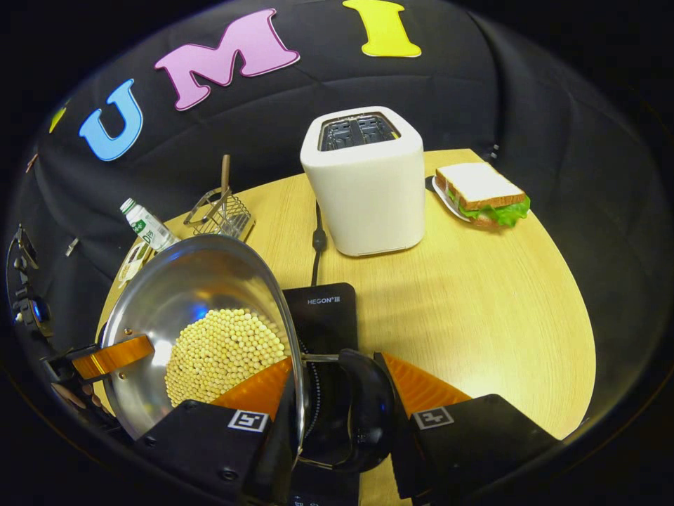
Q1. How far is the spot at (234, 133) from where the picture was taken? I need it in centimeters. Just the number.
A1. 51.8

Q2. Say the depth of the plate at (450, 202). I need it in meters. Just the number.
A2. 0.296

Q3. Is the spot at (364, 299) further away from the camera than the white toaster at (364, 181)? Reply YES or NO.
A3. YES

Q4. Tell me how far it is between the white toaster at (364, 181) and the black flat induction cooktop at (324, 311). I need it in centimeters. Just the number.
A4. 14.5

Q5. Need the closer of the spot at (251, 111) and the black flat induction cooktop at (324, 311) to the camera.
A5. black flat induction cooktop at (324, 311)

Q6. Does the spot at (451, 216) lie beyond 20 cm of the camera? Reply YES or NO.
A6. YES

